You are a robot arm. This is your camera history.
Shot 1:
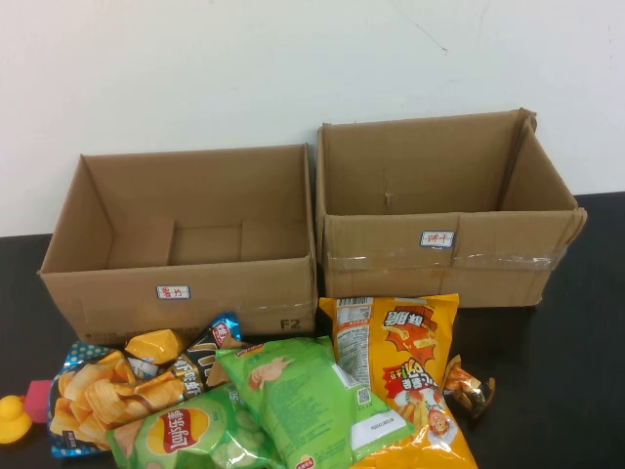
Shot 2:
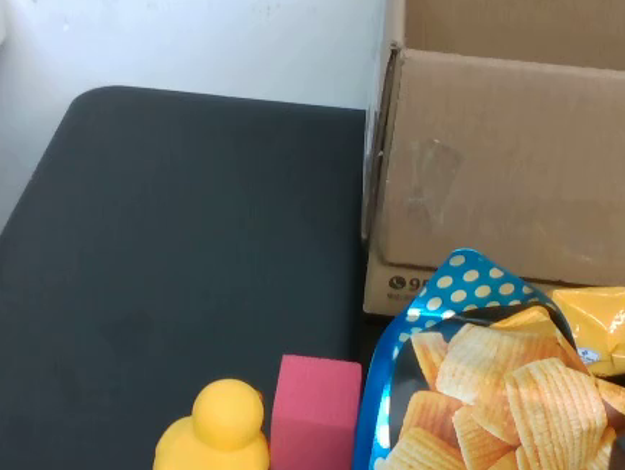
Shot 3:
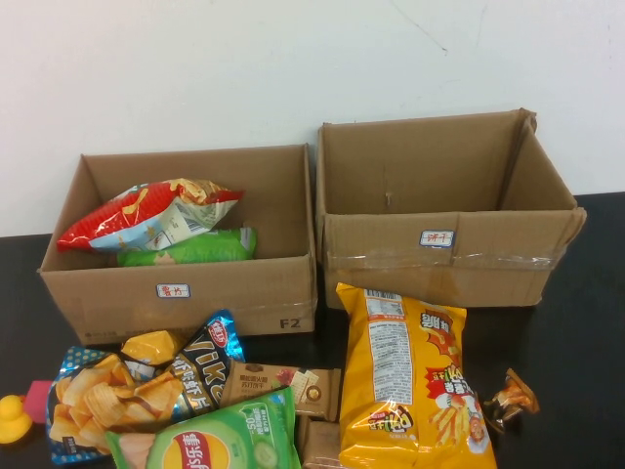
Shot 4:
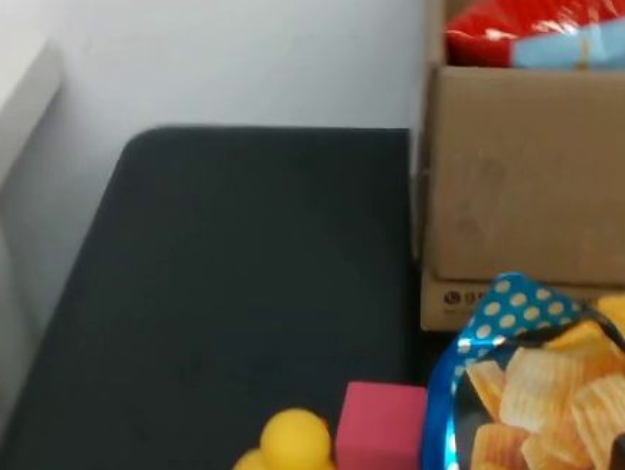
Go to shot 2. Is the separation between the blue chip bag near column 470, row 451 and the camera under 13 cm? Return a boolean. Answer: False
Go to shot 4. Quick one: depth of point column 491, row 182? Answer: About 35.3 cm
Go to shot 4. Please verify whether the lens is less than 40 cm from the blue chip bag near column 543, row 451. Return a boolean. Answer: True
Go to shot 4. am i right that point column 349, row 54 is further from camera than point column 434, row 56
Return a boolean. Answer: True
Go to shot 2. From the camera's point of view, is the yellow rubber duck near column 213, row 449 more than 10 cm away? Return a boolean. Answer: True
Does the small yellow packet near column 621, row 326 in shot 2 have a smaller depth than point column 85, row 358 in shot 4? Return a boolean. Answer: True
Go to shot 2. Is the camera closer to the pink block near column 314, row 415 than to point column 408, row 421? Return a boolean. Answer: False
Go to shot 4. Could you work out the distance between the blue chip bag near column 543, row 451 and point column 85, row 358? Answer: About 24.5 cm
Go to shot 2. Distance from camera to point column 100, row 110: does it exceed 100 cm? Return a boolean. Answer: False
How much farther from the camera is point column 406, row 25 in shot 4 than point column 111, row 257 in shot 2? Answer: 13.8 cm
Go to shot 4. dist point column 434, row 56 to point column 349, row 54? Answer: About 26.9 cm
